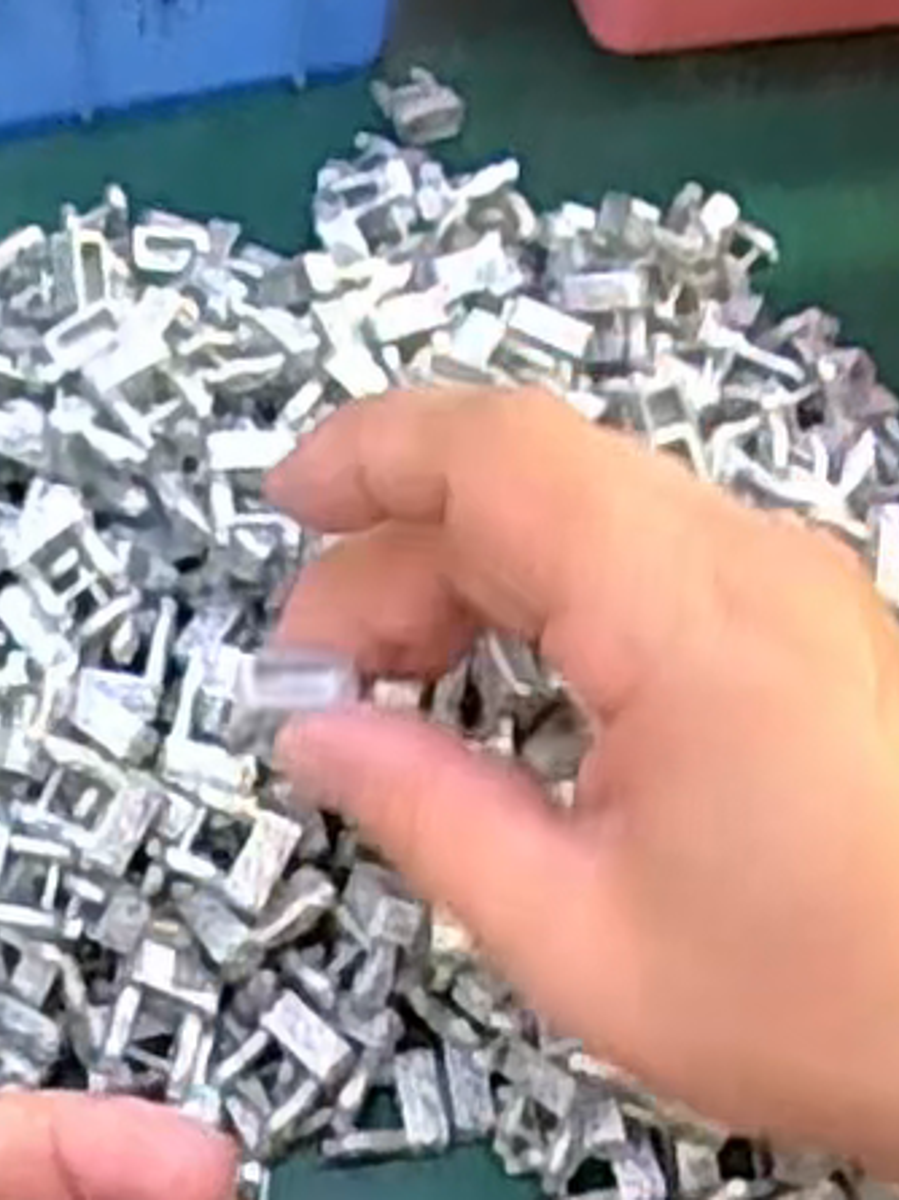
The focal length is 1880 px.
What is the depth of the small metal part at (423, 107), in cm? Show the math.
Opposite edges: (376, 104), (465, 105)
Actual size ≈ 2.3 cm
Apparent size = √((465 - 376)² + (105 - 104)²) = 89 px
Distance = focal length · actual size / apparent size = 1880 · 2.3 / 89 = 48.6 cm
